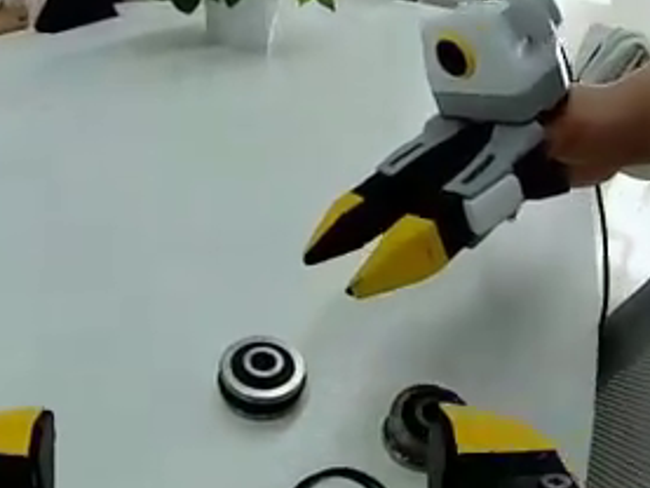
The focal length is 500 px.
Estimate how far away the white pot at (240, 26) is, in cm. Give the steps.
Physical span ≈ 12.6 cm
Edges: (206, 2), (275, 19)
Span in pixels = √((275 − 206)² + (19 − 2)²) = 71 px
Depth = focal length × physical span / span in pixels = 500 × 12.6 / 71 = 88.7 cm
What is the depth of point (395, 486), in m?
0.193
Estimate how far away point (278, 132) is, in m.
0.535
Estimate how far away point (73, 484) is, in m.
0.182
